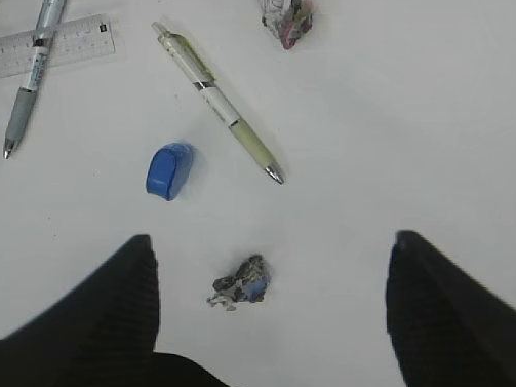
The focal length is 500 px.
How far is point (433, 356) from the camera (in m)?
0.09
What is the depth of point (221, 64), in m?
0.37
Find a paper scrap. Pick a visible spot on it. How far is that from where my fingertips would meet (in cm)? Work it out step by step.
Where the fingertips would meet: pixel (269, 247), depth ~ 12.1 cm
Paper scrap: pixel (243, 284), depth ~ 34.4 cm
Ahead = object depth - fingertip depth = 34.4 - 12.1 = 22.3 cm
Right of the fingertips ~ -2.0 cm
Down from the fingertips ~ 7.2 cm
Straight-line distance = sqrt(ahead**2 + right**2 + down**2) = sqrt(22.3**2 + (-2.0)**2 + 7.2**2) = 23.5 cm
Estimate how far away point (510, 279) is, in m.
0.34
